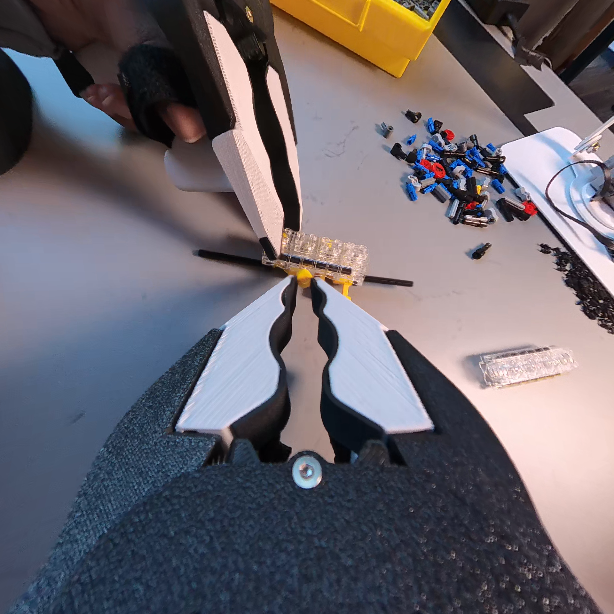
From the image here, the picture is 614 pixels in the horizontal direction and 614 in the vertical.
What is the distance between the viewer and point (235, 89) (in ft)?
0.372

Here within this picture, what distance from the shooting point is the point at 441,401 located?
7.0 centimetres

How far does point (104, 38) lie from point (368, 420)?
0.654 ft

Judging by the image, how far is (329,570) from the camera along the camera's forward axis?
40 millimetres

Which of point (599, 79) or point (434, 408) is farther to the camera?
point (599, 79)

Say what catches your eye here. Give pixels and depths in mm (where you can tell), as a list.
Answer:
- clear block [316, 257]
- yellow piston [302, 275]: 153 mm
- yellow bin [362, 33]: 261 mm

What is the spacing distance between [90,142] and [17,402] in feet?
0.557

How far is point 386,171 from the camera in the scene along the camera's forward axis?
237 millimetres

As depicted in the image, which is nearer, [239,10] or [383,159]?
[239,10]

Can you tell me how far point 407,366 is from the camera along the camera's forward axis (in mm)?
81

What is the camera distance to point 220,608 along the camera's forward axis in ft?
0.121

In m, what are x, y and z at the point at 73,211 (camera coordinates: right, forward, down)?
(-0.146, 0.161, -0.060)

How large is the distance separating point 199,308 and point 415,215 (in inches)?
7.64

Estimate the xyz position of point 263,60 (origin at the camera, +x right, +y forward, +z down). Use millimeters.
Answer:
(-25, 146, -140)

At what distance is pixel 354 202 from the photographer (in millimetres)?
216

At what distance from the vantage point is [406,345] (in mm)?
90

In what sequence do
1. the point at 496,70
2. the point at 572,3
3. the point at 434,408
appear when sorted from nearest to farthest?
the point at 434,408 → the point at 496,70 → the point at 572,3

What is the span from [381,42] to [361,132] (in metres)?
0.104
